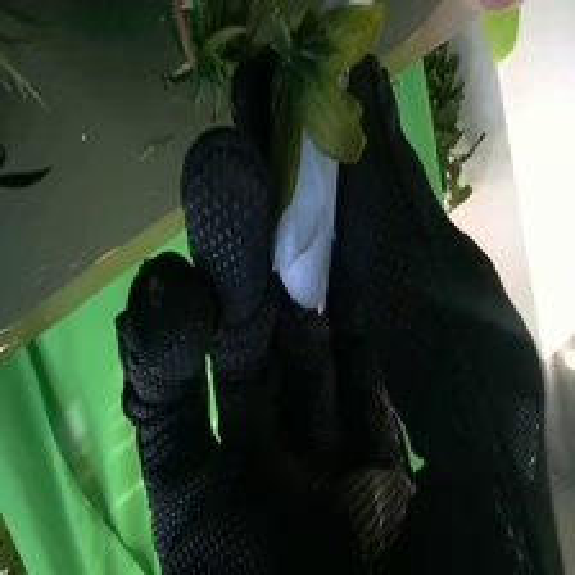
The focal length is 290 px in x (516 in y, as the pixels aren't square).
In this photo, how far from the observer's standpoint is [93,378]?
3.781 feet

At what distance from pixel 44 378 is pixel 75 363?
10.6 centimetres

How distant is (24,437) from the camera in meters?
1.086

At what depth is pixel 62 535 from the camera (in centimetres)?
111.6

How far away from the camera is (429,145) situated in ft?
3.943

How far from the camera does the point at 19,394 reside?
42.70 inches

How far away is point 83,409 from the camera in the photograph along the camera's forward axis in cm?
114.2

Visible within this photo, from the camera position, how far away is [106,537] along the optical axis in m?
1.151

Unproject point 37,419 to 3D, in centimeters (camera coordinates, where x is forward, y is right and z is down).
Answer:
(109.7, -96.6, 28.8)

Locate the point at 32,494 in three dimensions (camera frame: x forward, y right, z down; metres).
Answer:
(1.088, -0.976, 0.444)

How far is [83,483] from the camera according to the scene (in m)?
1.135

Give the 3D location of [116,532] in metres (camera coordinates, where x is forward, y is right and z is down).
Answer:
(1.171, -0.707, 0.567)

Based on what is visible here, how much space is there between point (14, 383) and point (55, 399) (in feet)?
0.443

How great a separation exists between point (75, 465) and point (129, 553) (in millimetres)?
292

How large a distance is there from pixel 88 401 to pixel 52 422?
0.412 feet

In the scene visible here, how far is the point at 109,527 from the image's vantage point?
115.6 cm
